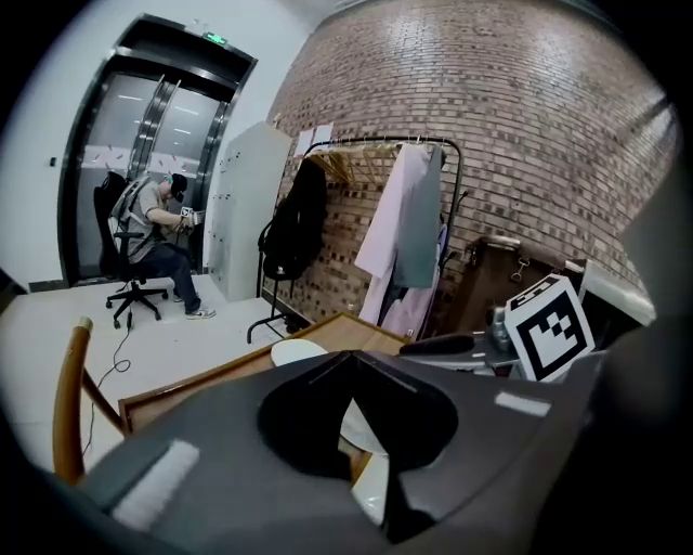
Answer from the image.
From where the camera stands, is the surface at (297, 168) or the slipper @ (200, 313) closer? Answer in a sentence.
Of the surface at (297, 168) and the slipper @ (200, 313), the lower depth value goes to the slipper @ (200, 313).

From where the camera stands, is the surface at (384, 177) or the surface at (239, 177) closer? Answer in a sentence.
Of the surface at (384, 177) and the surface at (239, 177), the lower depth value goes to the surface at (384, 177).

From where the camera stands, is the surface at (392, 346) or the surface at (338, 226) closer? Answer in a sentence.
Of the surface at (392, 346) and the surface at (338, 226), the lower depth value goes to the surface at (392, 346).

